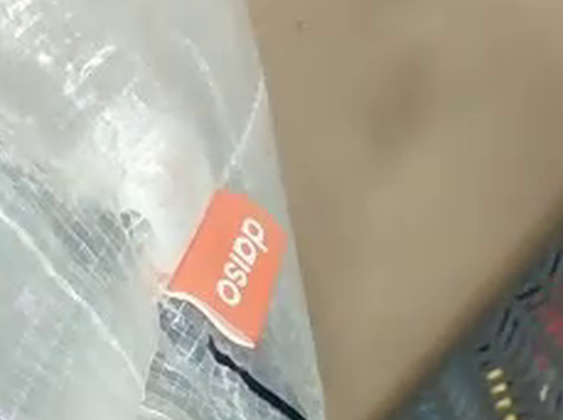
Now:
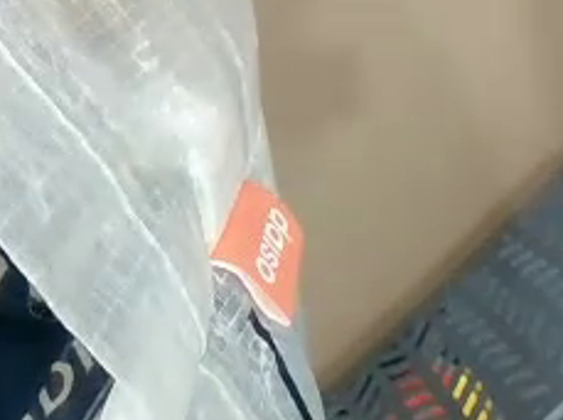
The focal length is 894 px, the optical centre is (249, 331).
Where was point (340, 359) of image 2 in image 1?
[478, 298]
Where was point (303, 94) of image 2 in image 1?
[413, 40]
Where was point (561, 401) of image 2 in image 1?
out of view
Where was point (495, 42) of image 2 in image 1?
out of view
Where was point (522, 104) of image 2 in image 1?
out of view
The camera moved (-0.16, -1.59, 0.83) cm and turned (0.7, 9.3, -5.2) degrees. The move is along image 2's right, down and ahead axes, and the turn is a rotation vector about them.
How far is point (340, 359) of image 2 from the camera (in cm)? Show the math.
Match in image 1: (478, 298)
Lens distortion: small
With the camera's turn undone = (478, 298) rotated by (-0.7, -9.3, 5.2) degrees = (330, 324)
Shift in y = 324 - 359 = -35 px
Pixels from centre = 324 - 331 = -7 px
Depth = (focal length * move down - pixels from centre * move ahead) / shift = (894 * (-1.59) - (-7) * 0.83) / (-35) = (-1421.46 - (-5.81)) / (-35) = -1415.65 / (-35) = 40.4 cm
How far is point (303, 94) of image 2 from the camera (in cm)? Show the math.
Match in image 1: (413, 40)
Lens distortion: too large to triangulate
Depth by eye: about 35.2 cm
